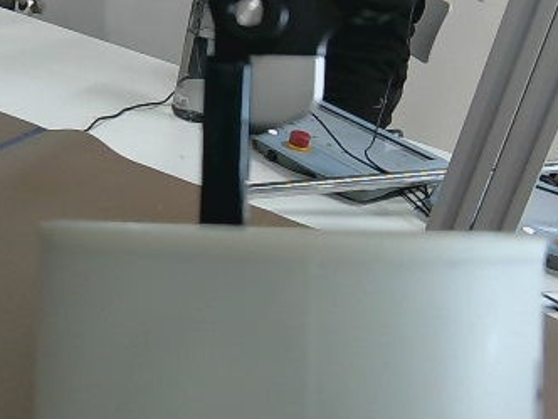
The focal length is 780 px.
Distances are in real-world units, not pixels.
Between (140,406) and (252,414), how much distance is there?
0.047 feet

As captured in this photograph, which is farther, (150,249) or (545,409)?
(545,409)

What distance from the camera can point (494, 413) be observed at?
10.3 centimetres

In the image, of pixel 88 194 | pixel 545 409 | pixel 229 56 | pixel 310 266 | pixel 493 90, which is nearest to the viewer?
pixel 310 266

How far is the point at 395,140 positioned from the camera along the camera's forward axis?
118.8cm

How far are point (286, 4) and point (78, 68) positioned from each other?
1.211 metres

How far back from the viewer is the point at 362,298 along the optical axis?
0.092 m

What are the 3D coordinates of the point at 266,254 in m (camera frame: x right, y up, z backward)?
(-0.002, -0.005, -0.090)

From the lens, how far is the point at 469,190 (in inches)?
23.34

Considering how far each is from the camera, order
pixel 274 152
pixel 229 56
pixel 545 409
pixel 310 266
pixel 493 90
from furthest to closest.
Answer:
pixel 274 152 > pixel 493 90 > pixel 545 409 > pixel 229 56 > pixel 310 266

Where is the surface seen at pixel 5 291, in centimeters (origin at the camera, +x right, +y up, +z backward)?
(-17.4, -5.3, -48.3)

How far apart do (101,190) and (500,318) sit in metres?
0.573

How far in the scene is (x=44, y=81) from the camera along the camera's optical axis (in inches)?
46.29

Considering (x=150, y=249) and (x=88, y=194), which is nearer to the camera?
(x=150, y=249)

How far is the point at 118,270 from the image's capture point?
0.096 meters

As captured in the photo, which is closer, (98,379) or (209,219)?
(98,379)

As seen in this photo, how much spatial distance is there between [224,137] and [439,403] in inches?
2.18

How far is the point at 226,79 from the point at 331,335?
0.174 ft

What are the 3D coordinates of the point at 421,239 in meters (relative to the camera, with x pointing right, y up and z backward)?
(0.017, -0.004, -0.095)

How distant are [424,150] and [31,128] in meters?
0.635

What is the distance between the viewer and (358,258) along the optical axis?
91 mm

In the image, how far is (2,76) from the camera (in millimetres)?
1146

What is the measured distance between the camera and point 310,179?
1.057 m
